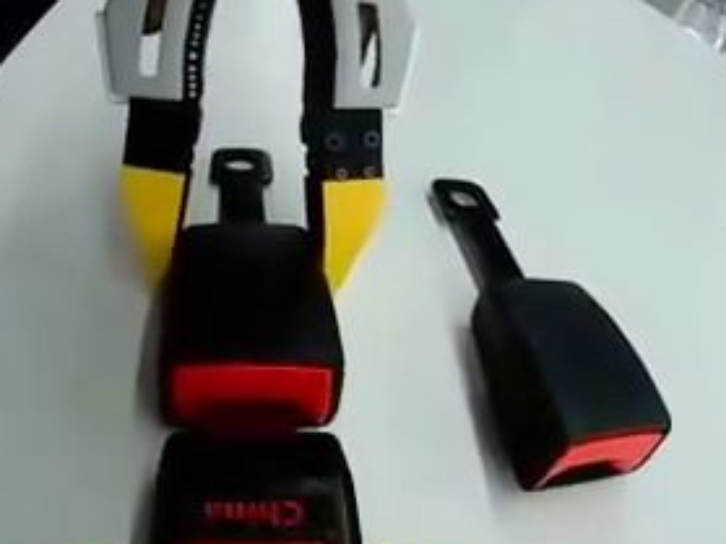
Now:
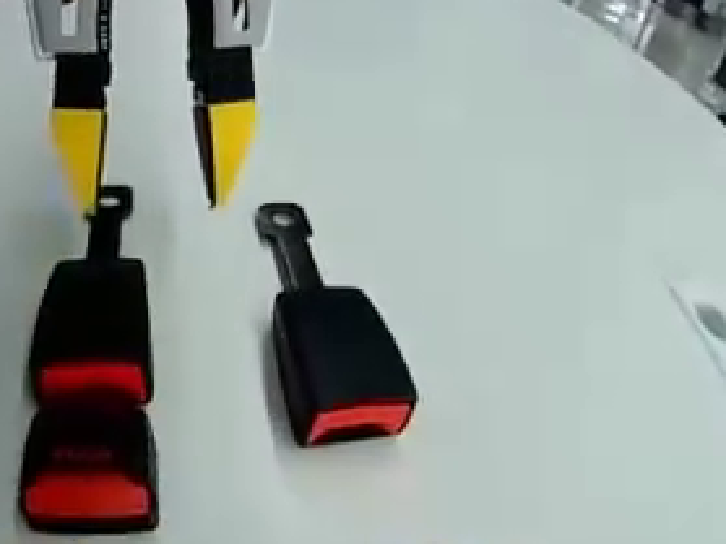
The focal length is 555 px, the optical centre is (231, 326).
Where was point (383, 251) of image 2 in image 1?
[573, 247]
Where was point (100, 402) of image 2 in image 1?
[270, 423]
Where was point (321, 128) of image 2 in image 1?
[476, 109]
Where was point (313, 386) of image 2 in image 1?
[556, 410]
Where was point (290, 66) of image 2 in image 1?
[426, 46]
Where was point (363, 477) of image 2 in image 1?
[593, 531]
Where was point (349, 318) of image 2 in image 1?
[576, 320]
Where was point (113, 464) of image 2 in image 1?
[295, 521]
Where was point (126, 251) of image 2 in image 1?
[274, 219]
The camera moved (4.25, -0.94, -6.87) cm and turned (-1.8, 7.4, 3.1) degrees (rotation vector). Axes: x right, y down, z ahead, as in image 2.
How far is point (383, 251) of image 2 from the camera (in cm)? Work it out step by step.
Match in image 1: (573, 247)
Lens distortion: too large to triangulate
Depth ≈ 31.7 cm
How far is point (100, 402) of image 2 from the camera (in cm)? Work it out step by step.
Match in image 1: (270, 423)
Lens distortion: small
Corrected for the turn = (270, 423) rotated by (1.8, -7.4, -3.1) degrees = (203, 405)
Parallax in x = 203 - 100 = 103 px
Pixels from centre = 203 - 231 = -28 px
Depth = (focal length · move right - pixels from centre · move ahead) / parallax = (555 · 4.25 - (-28) · (-6.87)) / 103 = (2358.75 - 192.36) / 103 = 2166.39 / 103 = 21.0 cm
